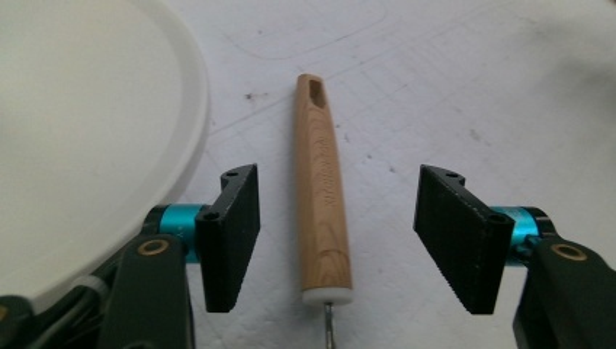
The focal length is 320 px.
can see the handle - Yes
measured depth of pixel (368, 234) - 15 centimetres
